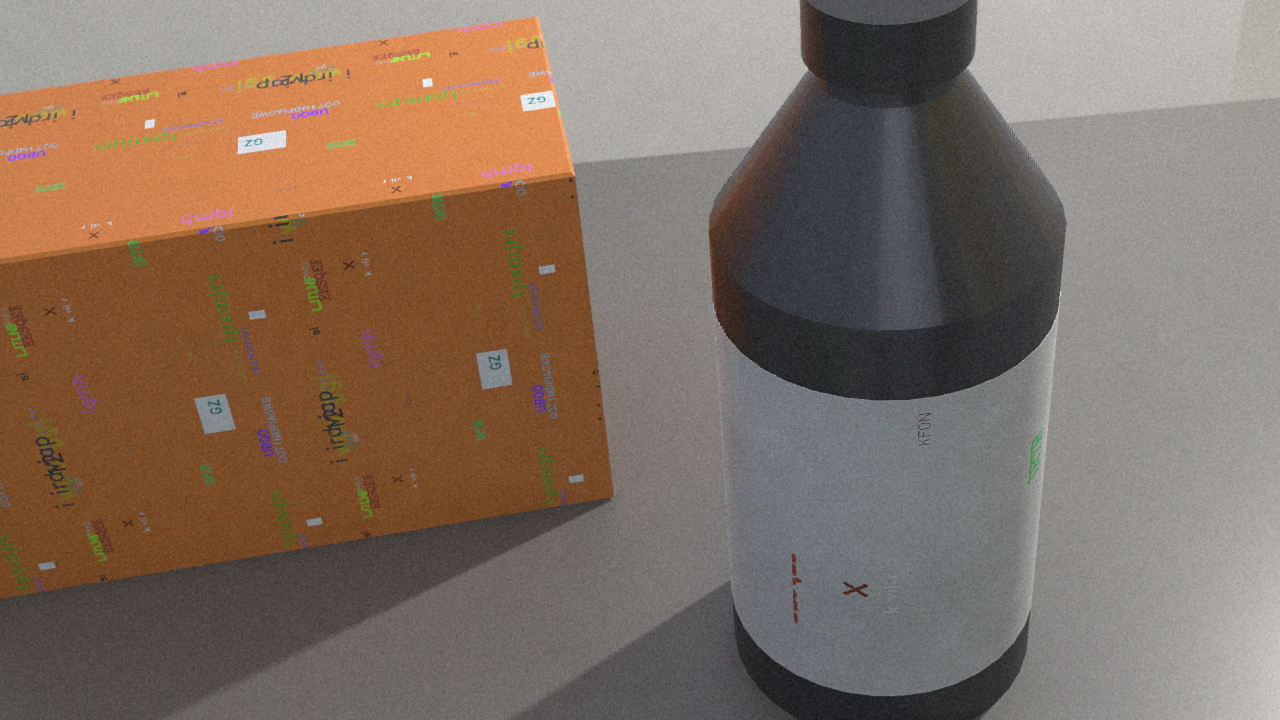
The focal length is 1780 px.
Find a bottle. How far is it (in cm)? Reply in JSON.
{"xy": [885, 373], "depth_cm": 31.2}
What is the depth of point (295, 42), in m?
0.76
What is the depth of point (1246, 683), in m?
0.38
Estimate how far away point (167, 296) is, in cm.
38.2
